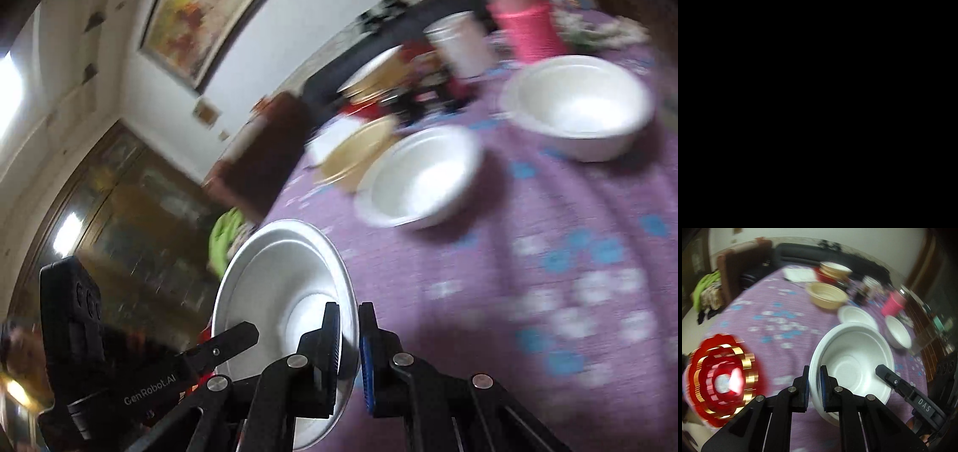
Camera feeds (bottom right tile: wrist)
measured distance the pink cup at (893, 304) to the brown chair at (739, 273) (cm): 150.0
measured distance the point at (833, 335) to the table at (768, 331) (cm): 19.8
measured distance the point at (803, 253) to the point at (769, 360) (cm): 148.0
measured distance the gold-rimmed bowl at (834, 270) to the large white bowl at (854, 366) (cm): 43.7
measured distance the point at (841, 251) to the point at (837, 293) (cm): 134.4
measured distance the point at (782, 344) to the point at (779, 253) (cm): 154.1
